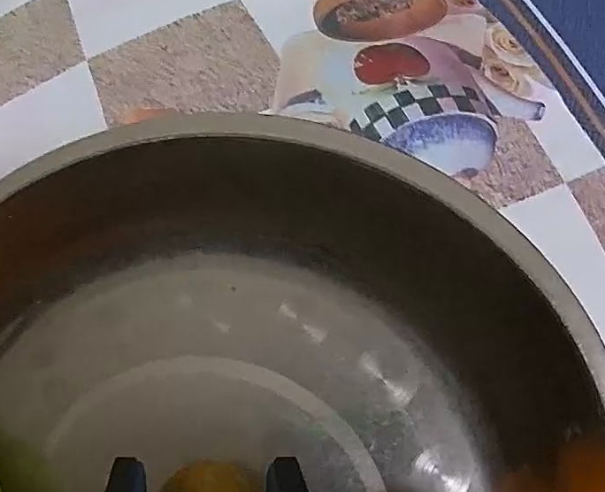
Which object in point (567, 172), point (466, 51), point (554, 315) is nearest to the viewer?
point (554, 315)

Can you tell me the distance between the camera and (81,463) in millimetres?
142

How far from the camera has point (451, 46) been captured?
7.40 inches

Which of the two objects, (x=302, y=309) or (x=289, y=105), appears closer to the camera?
(x=302, y=309)

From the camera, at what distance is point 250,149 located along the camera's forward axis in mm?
143

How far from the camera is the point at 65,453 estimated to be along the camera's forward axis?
0.469 feet

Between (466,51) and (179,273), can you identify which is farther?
(466,51)

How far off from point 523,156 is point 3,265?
0.170m

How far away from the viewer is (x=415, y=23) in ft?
0.636

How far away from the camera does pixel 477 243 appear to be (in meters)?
0.129

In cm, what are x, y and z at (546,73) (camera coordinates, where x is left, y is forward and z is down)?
(-9.2, 18.2, -6.6)

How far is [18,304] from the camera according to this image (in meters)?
0.154

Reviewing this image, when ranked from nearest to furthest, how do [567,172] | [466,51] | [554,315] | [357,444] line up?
[554,315] < [357,444] < [567,172] < [466,51]

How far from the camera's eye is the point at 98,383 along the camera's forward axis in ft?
0.493

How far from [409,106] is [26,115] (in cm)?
14.4

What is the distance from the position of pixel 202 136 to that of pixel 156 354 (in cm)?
6.4

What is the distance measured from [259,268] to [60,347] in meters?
0.067

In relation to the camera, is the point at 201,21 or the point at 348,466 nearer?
the point at 348,466

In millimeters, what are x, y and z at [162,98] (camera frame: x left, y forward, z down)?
(49, 188, -54)

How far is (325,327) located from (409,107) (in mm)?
81

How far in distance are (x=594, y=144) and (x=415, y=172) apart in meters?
0.086

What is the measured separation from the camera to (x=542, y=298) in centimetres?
12.0

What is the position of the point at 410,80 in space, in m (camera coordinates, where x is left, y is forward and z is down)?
(-0.039, 0.182, -0.058)
